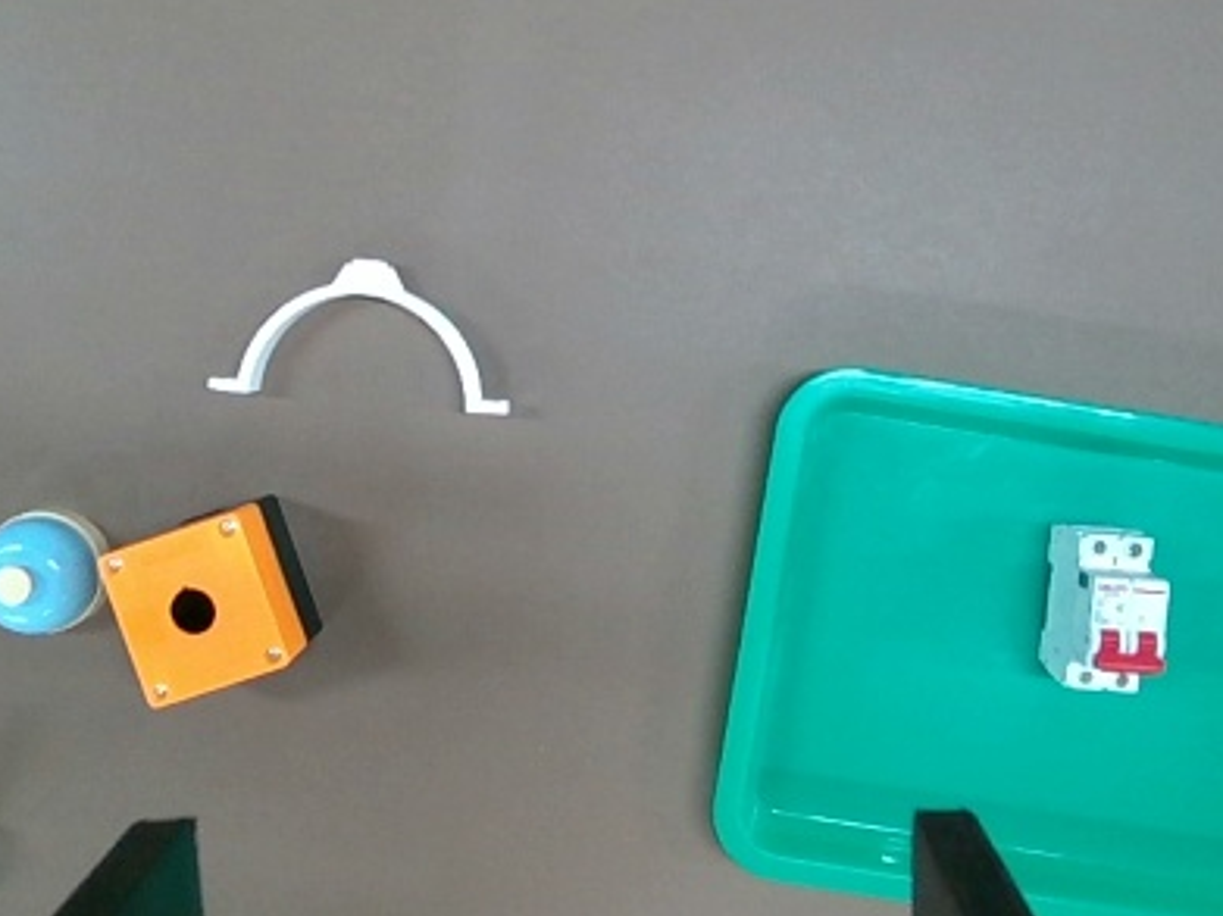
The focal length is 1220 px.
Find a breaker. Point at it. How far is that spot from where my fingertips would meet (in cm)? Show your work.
Where the fingertips would meet: at (556, 836), depth ≈ 16.4 cm
Breaker: at (1105, 639), depth ≈ 56.5 cm
Ahead = object depth − fingertip depth = 56.5 − 16.4 = 40.1 cm
Right of the fingertips ≈ 23.0 cm
Down from the fingertips ≈ 5.5 cm
Straight-line distance = √(ahead² + right² + down²) = √(40.1² + 23.0² + 5.5²) = 46.6 cm
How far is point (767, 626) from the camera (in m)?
0.611
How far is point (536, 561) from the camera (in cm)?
63.4
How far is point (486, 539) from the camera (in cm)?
63.4
